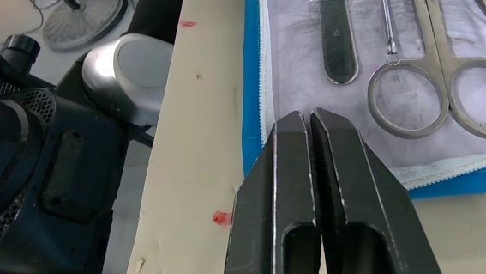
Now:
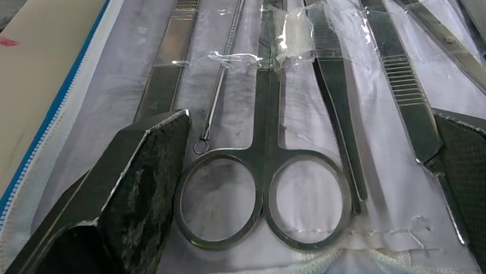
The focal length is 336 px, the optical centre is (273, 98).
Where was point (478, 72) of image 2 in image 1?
out of view
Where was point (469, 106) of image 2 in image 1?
out of view
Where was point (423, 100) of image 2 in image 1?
out of view
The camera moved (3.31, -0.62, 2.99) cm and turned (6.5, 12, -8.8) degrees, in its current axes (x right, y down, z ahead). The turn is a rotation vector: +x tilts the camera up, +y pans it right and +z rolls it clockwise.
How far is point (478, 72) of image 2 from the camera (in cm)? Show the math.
Match in image 1: out of view, so can't triangulate
Depth ≈ 10.9 cm
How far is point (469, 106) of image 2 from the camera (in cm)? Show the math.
Match in image 1: out of view, so can't triangulate
Depth ≈ 10.3 cm
